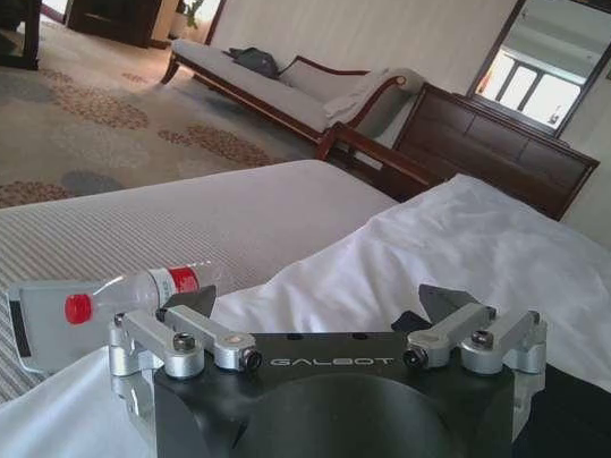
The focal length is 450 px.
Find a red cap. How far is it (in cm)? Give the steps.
Pixel: (77, 304)
Edge pixels: (78, 295), (78, 323)
Size in the image = 323 - 295 = 28 px
Actual size ≈ 3.0 cm
Depth = focal length · actual size / size in the image = 450 · 3.0 / 28 = 48.2 cm
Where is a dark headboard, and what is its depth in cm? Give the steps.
Pixel: (452, 135)
Edge pixels: (409, 117), (576, 194)
Size in the image = √((576 - 409)² + (194 - 117)²) = 184 px
Actual size ≈ 110.0 cm
Depth = focal length · actual size / size in the image = 450 · 110.0 / 184 = 269.0 cm
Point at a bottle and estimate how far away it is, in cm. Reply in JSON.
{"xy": [145, 290], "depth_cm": 51.1}
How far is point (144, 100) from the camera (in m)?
2.929
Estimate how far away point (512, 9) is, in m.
3.011
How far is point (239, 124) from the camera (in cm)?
341.1
